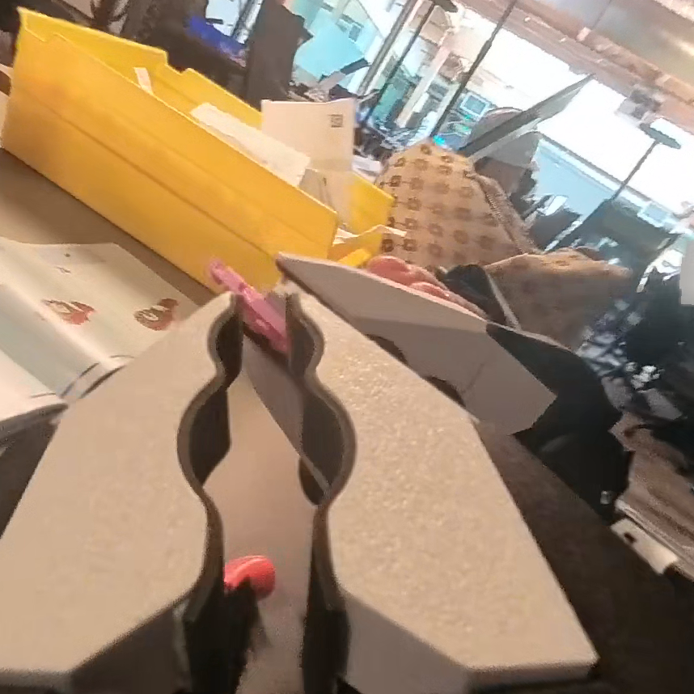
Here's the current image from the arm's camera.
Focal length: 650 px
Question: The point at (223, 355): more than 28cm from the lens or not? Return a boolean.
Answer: False

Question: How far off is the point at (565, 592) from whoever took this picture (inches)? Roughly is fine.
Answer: Roughly 3in from the viewpoint.

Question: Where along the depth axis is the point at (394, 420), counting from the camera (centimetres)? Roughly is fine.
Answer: Somewhere near 10cm.

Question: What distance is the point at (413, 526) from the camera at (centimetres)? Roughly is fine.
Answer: That's 8cm.

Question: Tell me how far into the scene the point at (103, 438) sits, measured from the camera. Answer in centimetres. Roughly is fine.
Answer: I'd say 9cm.

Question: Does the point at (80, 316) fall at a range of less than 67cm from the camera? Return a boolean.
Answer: True

